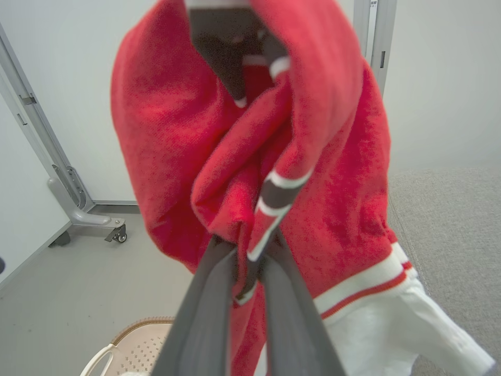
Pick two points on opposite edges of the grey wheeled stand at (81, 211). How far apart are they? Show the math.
Physical size ≈ 28.9 cm
Endpoints: (53, 194), (126, 238)
Size in the image = sqrt((126 - 53)^2 + (238 - 194)^2) = 85 px
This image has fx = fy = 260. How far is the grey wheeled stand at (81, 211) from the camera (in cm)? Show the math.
Distance = focal length * physical size / size in the image = 260 * 28.9 / 85 = 88.4 cm
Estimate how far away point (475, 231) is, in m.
0.290
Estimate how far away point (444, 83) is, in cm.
56.9
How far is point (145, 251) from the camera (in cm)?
86.2
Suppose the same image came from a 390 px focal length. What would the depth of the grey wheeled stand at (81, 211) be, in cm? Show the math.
Distance = focal length * physical size / size in the image = 390 * 28.9 / 85 = 132.6 cm
